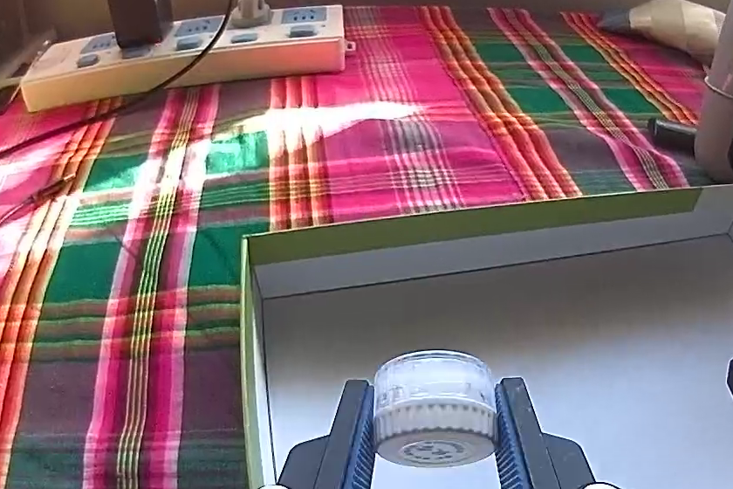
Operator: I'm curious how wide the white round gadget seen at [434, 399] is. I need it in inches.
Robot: Approx. 1.0 inches.
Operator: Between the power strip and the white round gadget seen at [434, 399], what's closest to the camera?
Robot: The white round gadget.
